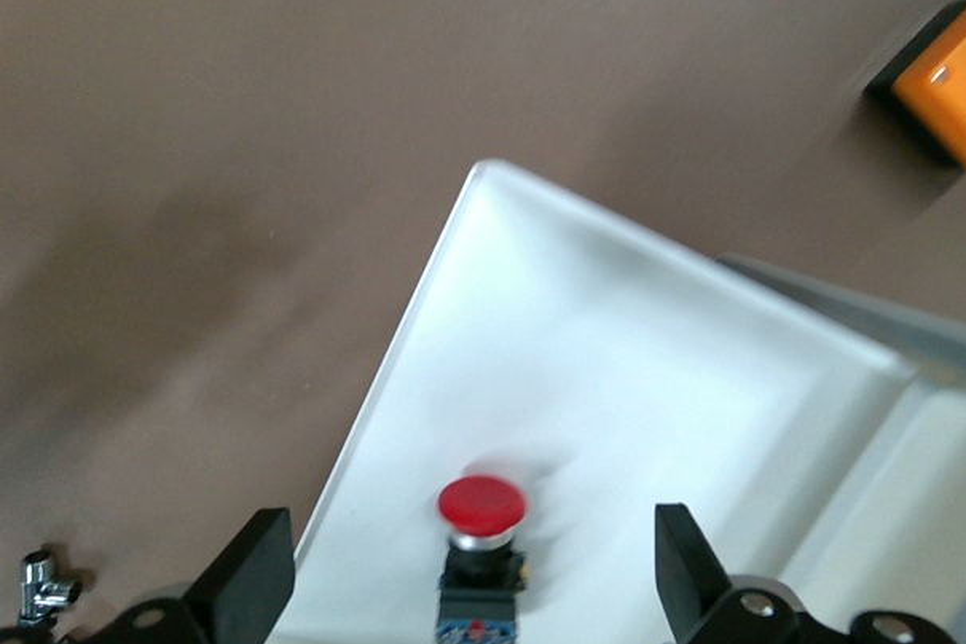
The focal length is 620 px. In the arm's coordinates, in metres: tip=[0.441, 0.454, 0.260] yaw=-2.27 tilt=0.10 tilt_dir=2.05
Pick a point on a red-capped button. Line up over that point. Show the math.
Red-capped button: pixel (480, 506)
Going straight down, the gripper lands at: (496, 372)
Offset right in the picture ~ -0.007 m
Offset up in the picture ~ -0.054 m
Picture right, in the arm's axes = (cos(yaw), sin(yaw)) = (cos(-2.27), sin(-2.27)) = (-0.644, -0.765)
Picture up, in the arm's axes = (-sin(yaw), cos(yaw)) = (0.765, -0.644)
Move = offset right * picture right + offset up * picture up = -0.007 * (-0.644, -0.765) + (-0.054) * (0.765, -0.644) = (-0.037, 0.040) m
New position = tip + move = (0.441, 0.454) + (-0.037, 0.040) = (0.404, 0.494) m
Length of the move = sqrt((-0.037)**2 + 0.040**2) = 0.054 m
Lined up already (within 0.02 m)? 0.054 >= 0.02, so no
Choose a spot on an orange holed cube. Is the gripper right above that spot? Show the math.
Orange holed cube: pixel (950, 83)
Going straight down, the gripper lands at: (496, 372)
Offset right in the picture ~ 0.244 m
Offset up in the picture ~ 0.129 m
Picture right, in the arm's axes = (cos(yaw), sin(yaw)) = (cos(-2.27), sin(-2.27)) = (-0.644, -0.765)
Picture up, in the arm's axes = (-sin(yaw), cos(yaw)) = (0.765, -0.644)
Move = offset right * picture right + offset up * picture up = 0.244 * (-0.644, -0.765) + 0.129 * (0.765, -0.644) = (-0.058, -0.270) m
New position = tip + move = (0.441, 0.454) + (-0.058, -0.270) = (0.383, 0.184) m
Length of the move = sqrt((-0.058)**2 + (-0.270)**2) = 0.276 m
Lined up (within 0.02 m)? 0.276 >= 0.02, so no
